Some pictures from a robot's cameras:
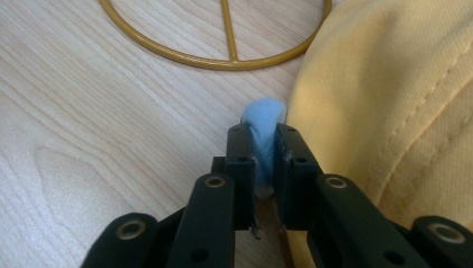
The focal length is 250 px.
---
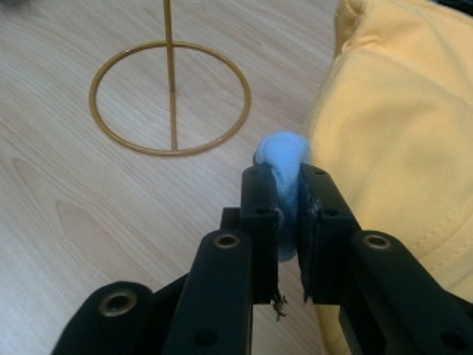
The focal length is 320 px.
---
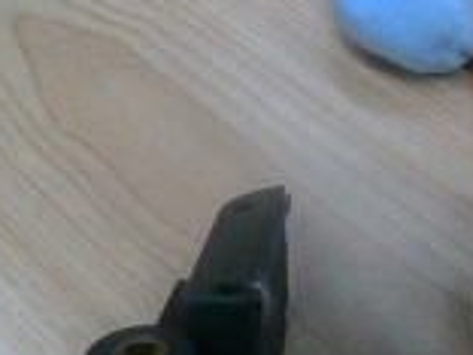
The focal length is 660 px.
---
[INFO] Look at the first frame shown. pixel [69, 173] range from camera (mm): 105
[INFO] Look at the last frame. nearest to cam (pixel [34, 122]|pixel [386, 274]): pixel [386, 274]
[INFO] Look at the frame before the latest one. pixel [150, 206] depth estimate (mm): 269
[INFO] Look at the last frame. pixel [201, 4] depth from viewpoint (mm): 150
